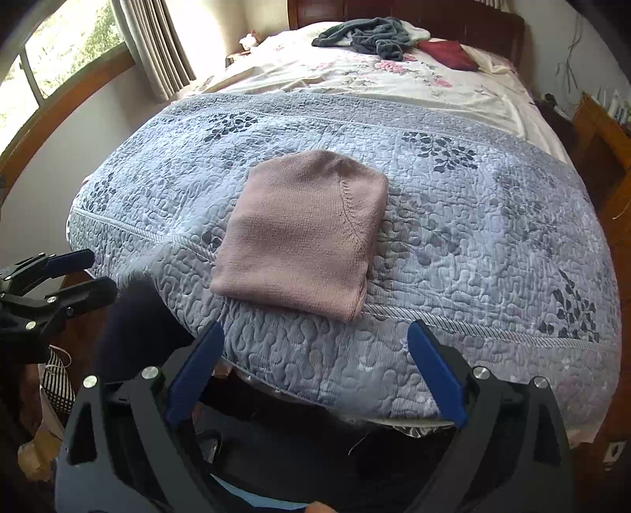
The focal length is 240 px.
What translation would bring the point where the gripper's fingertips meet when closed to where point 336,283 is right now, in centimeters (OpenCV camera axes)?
(2.4, -0.6, 17.6)

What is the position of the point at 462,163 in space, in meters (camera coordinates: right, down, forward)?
(0.333, -0.217, 0.447)

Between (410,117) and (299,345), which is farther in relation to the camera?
(410,117)

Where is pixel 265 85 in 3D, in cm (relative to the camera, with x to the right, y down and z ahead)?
(-19.3, -65.8, 73.2)

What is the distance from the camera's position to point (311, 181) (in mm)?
368

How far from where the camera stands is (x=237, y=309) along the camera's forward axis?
0.344 m

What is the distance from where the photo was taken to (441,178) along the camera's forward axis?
1.396 ft

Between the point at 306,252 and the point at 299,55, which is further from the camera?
the point at 299,55

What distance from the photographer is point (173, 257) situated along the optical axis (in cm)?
36.5

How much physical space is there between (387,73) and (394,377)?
1.081 metres

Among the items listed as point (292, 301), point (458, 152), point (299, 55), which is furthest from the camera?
point (299, 55)

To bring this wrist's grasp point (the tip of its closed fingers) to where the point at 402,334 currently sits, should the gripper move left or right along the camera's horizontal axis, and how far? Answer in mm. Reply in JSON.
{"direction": "right", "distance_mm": 112}

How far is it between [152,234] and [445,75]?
1269 millimetres

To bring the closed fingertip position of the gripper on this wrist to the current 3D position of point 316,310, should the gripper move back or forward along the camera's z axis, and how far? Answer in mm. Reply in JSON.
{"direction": "forward", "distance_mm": 168}

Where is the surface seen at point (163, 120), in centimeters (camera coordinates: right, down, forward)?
(-59.3, -53.7, 68.7)

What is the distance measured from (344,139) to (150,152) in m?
0.603

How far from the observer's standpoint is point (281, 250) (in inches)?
12.98

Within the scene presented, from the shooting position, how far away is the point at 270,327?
0.327 m

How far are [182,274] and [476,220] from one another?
1.701ft

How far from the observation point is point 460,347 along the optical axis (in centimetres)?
27.2

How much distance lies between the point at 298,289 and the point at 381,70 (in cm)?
102.1

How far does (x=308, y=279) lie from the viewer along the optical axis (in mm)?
311

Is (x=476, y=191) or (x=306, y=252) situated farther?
(x=476, y=191)

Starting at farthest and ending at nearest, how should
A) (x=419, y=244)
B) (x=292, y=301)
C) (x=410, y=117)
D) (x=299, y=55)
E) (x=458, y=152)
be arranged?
(x=299, y=55)
(x=410, y=117)
(x=458, y=152)
(x=419, y=244)
(x=292, y=301)

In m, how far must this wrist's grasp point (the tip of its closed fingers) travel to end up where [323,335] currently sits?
0.194

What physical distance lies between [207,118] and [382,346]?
0.816 meters

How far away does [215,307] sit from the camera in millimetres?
349
